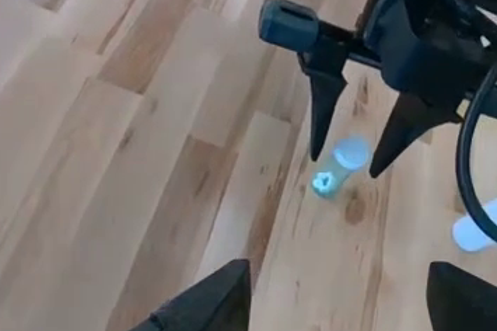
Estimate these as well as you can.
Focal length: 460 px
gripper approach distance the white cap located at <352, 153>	23.8 centimeters
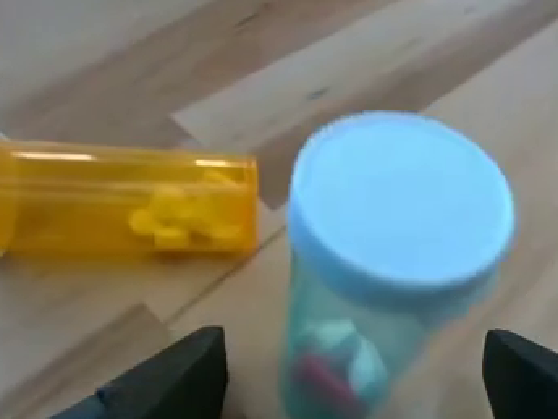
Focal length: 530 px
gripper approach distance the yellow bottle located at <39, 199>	0.7 centimeters
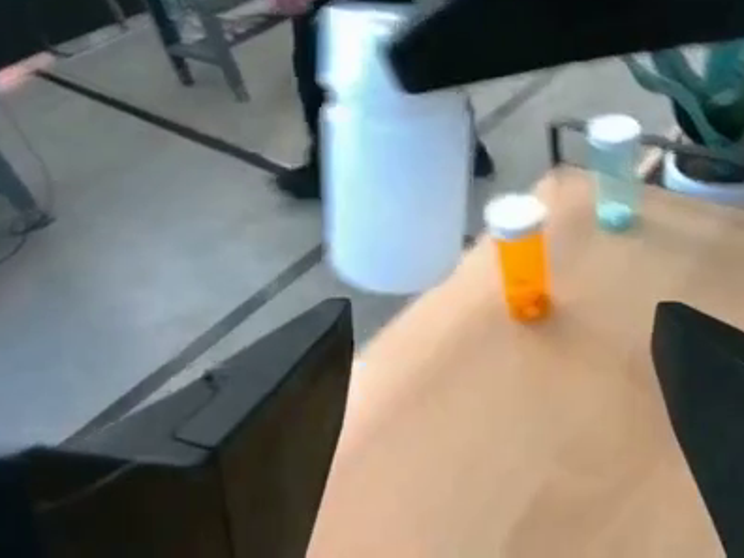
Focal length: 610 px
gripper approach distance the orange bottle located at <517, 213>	17.3 centimeters
